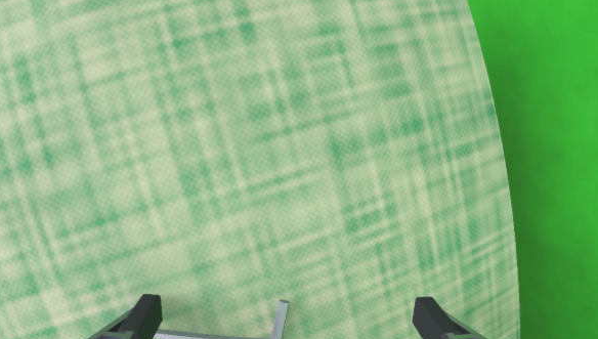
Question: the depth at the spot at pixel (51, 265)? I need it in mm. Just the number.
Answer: 123

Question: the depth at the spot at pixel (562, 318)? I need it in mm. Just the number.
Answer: 319

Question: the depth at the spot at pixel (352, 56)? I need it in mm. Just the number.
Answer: 154

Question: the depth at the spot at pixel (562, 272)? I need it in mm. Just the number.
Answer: 313

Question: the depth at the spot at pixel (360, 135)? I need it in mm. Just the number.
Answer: 156

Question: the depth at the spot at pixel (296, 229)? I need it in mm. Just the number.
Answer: 150

